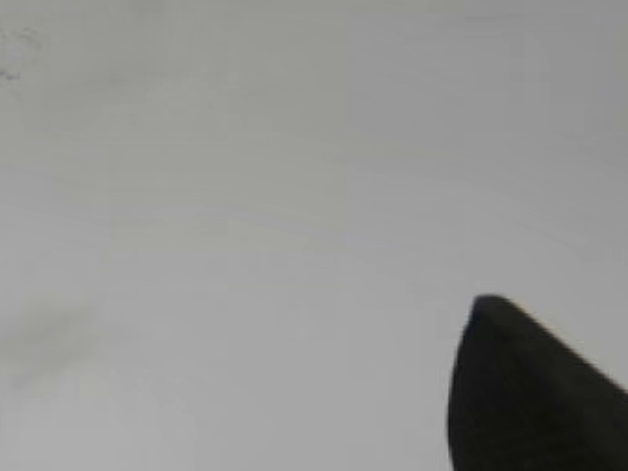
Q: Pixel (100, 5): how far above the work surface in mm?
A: About 0 millimeters.
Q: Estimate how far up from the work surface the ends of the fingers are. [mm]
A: About 229 millimeters.
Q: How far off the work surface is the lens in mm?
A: About 342 millimeters.
